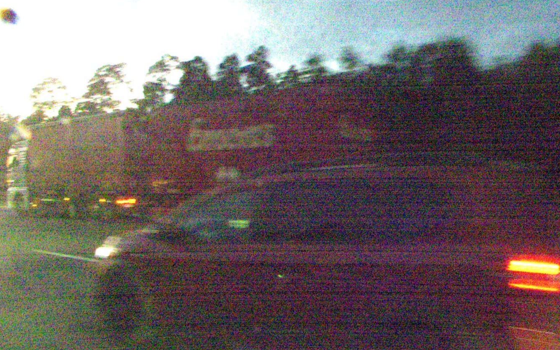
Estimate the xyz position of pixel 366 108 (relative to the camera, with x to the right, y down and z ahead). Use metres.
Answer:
(2.12, -1.53, 9.77)

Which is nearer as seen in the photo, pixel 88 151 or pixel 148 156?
pixel 148 156

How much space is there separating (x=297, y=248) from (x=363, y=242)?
70 centimetres

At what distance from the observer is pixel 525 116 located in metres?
37.0

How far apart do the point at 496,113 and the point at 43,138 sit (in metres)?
31.8

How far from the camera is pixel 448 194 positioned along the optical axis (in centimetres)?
237

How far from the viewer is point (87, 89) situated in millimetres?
76053

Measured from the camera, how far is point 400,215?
2.47 meters

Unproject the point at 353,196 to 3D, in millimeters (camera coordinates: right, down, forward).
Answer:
(521, 142, 2831)

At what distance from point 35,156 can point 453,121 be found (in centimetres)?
2896

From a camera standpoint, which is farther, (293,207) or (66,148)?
(66,148)

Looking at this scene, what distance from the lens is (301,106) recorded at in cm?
1083

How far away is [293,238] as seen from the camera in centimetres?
312

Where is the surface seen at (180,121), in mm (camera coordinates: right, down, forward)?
(-3214, -1680, 13730)

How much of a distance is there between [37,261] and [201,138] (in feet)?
19.4

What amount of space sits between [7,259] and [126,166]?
283 inches

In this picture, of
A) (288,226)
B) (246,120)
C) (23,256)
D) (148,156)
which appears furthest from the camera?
(148,156)

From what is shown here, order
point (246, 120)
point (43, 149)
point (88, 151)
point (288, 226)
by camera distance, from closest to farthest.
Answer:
point (288, 226)
point (246, 120)
point (88, 151)
point (43, 149)

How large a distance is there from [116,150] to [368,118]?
10.2 m

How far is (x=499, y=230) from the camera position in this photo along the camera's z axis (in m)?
2.11

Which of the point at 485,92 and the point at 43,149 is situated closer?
the point at 43,149

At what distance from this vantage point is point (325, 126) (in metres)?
10.4

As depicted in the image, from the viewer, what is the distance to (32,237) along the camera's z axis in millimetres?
11924
